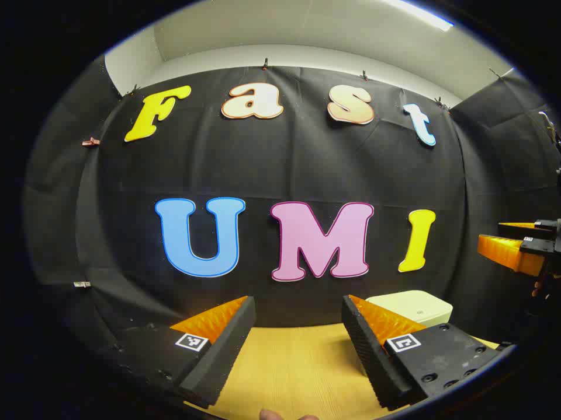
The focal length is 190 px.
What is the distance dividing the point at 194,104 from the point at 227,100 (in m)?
0.146

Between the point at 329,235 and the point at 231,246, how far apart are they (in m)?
0.326

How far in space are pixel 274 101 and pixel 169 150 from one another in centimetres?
45.0

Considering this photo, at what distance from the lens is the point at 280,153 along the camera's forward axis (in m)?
0.594

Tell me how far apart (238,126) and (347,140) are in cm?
39.5

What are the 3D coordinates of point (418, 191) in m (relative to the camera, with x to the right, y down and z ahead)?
(0.528, -0.089, 0.578)

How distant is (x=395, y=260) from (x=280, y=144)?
63.4cm

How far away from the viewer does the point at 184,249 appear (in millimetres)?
582

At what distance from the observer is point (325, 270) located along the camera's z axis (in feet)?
1.977

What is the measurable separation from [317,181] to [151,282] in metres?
0.793

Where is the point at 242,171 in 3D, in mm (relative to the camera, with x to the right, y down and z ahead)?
(-127, -142, 593)

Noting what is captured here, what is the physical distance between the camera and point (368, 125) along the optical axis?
594 mm

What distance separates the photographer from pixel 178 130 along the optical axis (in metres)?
0.598

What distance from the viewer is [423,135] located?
1.860 feet

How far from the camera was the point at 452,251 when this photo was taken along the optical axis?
1.969ft

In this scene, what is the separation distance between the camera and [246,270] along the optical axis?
602 mm

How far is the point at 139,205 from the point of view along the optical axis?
58.9 centimetres

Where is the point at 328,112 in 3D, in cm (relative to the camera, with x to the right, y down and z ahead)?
(17.2, -42.1, 59.8)
